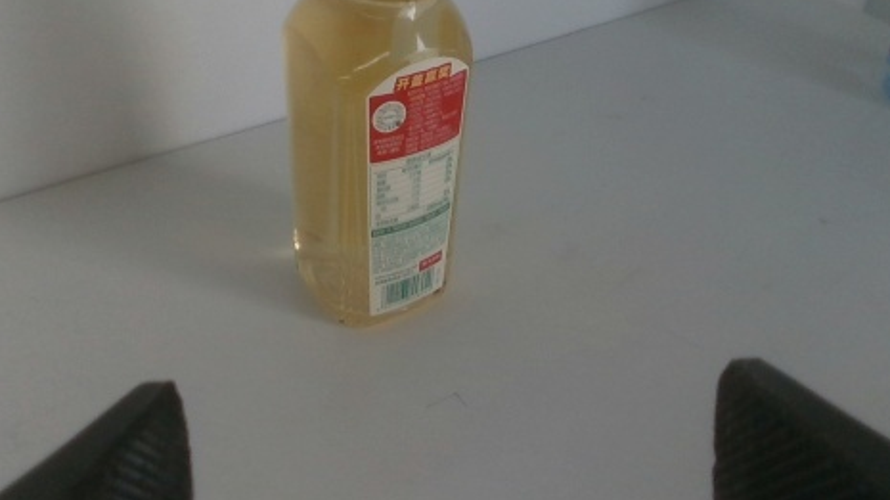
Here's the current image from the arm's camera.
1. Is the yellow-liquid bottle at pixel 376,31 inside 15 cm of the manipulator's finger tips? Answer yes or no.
no
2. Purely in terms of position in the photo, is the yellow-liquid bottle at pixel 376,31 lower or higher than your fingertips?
higher
